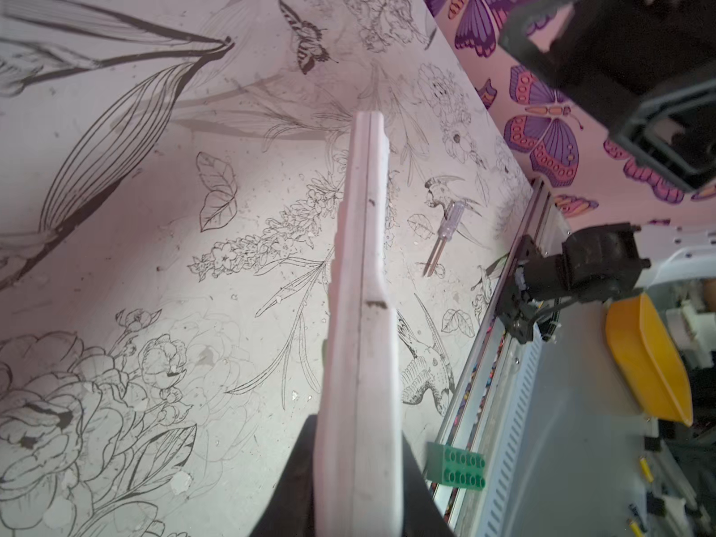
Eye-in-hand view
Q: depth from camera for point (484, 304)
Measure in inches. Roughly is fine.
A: 17
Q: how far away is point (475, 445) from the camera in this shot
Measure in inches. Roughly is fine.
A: 14
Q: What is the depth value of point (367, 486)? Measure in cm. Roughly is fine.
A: 6
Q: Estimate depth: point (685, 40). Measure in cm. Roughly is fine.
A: 16
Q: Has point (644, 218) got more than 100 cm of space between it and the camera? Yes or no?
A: No
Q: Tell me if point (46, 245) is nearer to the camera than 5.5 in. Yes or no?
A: No
